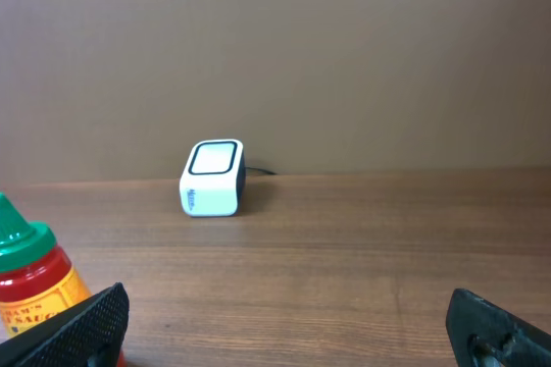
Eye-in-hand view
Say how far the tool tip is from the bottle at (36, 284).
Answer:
roughly 0.192 m
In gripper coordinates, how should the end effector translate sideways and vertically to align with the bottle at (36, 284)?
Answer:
left 0.157 m, down 0.071 m
